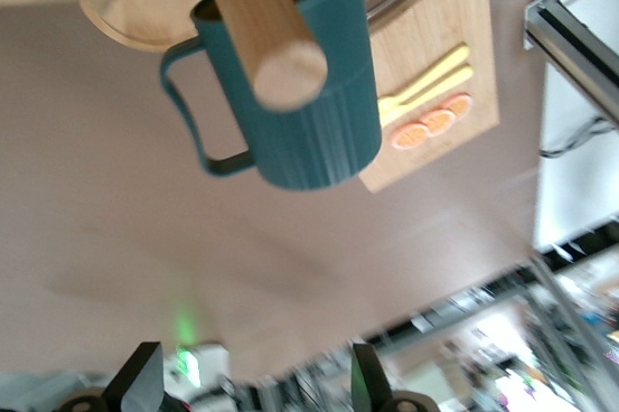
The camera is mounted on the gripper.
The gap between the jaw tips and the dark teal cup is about 98 mm.
